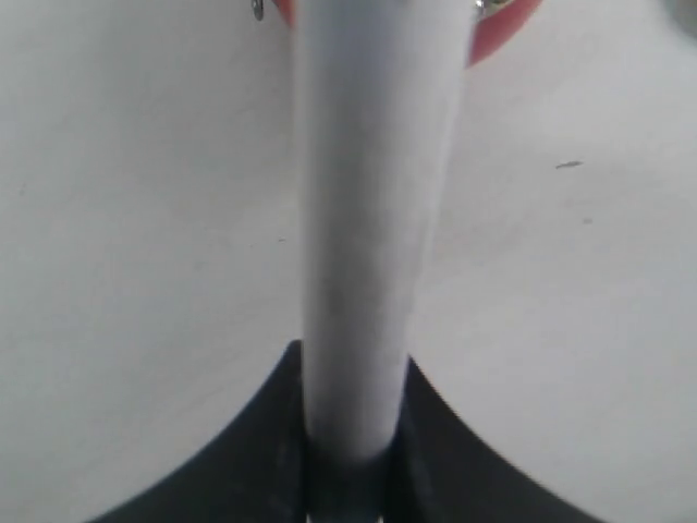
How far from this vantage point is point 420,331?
305 mm

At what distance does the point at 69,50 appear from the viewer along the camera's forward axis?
30.5cm

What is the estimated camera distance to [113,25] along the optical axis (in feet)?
0.992

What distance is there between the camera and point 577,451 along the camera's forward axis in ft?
1.003

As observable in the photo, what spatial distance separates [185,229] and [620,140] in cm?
24.5

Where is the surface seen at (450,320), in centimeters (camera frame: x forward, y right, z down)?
(30.3, 5.9, 4.7)

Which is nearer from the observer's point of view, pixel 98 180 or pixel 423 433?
pixel 423 433

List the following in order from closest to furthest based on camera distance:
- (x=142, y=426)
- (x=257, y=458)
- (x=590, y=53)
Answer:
(x=257, y=458), (x=590, y=53), (x=142, y=426)

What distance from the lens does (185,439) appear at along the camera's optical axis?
1.036 ft

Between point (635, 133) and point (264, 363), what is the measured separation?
0.793 ft

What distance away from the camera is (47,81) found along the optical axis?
306mm

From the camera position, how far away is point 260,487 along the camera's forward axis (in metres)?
0.065

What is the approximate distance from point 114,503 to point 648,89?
15.08 inches

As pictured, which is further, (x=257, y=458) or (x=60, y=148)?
(x=60, y=148)

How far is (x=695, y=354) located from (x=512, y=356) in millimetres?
99

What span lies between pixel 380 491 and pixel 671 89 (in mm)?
287

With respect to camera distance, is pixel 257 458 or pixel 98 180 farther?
pixel 98 180

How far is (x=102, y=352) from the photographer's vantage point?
314mm

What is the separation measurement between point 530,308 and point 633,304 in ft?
0.181

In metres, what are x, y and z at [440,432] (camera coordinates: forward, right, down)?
(0.081, 0.014, 0.029)

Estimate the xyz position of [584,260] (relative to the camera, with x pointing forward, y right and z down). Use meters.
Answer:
(0.298, 0.131, 0.013)

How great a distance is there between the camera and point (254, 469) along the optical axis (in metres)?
0.069

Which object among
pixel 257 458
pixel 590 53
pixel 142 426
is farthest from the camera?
pixel 142 426
